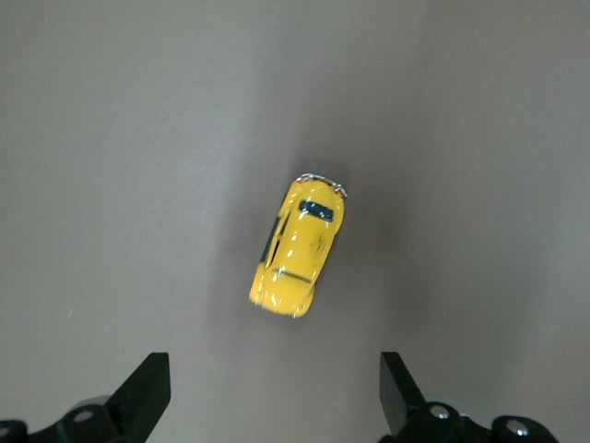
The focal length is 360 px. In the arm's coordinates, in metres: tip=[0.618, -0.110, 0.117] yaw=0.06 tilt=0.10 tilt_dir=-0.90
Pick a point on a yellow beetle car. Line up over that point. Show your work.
Yellow beetle car: pixel (308, 221)
Spot straight below the gripper: (275, 291)
Offset right in the image ≈ 0.024 m
Offset up in the image ≈ 0.050 m
Image right, in the arm's axes = (cos(yaw), sin(yaw)) = (cos(0.06), sin(0.06)) = (0.998, 0.060)
Image up, in the arm's axes = (-sin(yaw), cos(yaw)) = (-0.060, 0.998)
Move = offset right × image right + offset up × image up = 0.024 × (0.998, 0.060) + 0.050 × (-0.060, 0.998) = (0.021, 0.051) m
Goal = tip + move = (0.618, -0.110) + (0.021, 0.051) = (0.639, -0.059) m
Distance to move = √(0.021² + 0.051²) = 0.055 m
Lined up before moving (within 0.02 m)? 0.055 ≥ 0.02, so no
